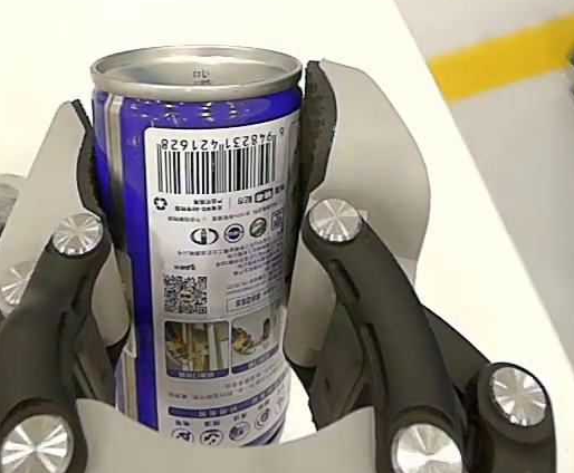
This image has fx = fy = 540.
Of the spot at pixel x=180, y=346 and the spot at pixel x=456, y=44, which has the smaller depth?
The spot at pixel x=180, y=346 is closer to the camera.
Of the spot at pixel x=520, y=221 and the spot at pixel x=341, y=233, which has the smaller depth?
The spot at pixel x=341, y=233 is closer to the camera.
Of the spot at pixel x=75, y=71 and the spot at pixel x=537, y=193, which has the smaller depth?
The spot at pixel x=75, y=71 is closer to the camera.
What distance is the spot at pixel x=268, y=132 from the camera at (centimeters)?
Estimated at 10.0 centimetres.
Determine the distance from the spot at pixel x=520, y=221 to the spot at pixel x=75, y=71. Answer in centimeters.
About 78.5 centimetres, straight-line.
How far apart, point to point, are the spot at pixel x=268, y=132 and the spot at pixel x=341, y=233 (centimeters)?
About 2.5 centimetres, straight-line.
